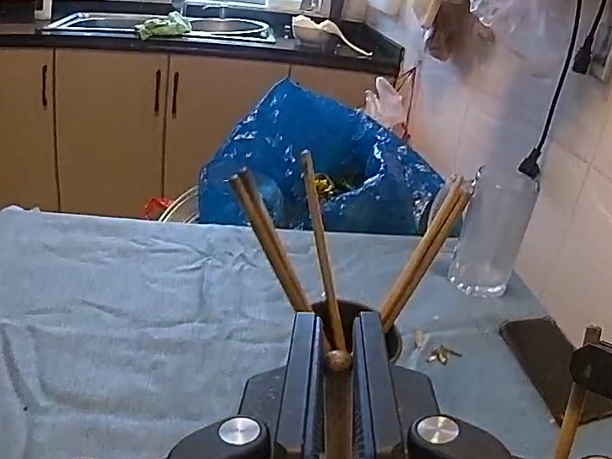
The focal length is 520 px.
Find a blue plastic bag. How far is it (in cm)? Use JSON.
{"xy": [390, 196], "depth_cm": 80.1}
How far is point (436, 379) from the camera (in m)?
0.483
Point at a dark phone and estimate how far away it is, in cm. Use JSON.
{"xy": [536, 341], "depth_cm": 54.8}
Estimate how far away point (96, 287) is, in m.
0.507
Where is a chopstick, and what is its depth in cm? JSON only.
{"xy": [278, 261], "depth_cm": 35.7}
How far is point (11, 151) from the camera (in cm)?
146.1
